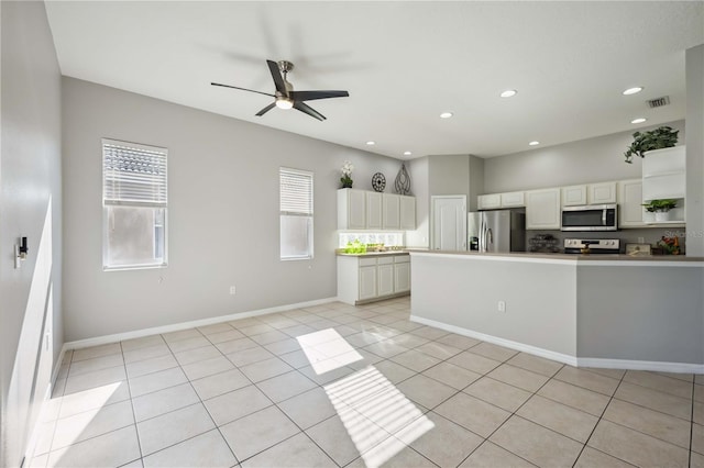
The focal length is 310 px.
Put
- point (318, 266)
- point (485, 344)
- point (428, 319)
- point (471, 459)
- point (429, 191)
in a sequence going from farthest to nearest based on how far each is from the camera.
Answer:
point (429, 191), point (318, 266), point (428, 319), point (485, 344), point (471, 459)

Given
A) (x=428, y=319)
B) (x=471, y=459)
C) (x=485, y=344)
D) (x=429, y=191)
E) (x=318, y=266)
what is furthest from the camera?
(x=429, y=191)

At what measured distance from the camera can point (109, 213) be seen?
12.3 ft

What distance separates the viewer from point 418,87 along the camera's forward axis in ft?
12.1

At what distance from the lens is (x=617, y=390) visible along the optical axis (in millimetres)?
2615

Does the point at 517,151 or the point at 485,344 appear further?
the point at 517,151

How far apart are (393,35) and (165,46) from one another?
211cm

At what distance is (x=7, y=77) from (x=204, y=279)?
3.27m

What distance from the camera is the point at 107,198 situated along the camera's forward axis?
371 centimetres

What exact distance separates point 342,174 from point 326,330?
311cm

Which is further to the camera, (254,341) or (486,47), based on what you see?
(254,341)

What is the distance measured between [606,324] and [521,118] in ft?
10.0

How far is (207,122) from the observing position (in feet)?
14.6

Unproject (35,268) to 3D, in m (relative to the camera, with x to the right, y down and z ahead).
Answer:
(-2.15, 0.24, 2.11)

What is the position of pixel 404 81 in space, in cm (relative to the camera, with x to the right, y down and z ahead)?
(60, -174, 355)

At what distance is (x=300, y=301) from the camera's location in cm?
550

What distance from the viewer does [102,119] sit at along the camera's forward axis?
12.0 feet

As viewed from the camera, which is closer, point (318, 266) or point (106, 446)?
point (106, 446)

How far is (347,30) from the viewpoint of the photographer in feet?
8.73

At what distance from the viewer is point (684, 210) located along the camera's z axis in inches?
119

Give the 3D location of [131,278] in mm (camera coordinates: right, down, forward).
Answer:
(-2726, 551, 3840)

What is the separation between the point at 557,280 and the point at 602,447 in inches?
67.6

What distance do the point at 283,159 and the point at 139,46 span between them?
8.33 feet
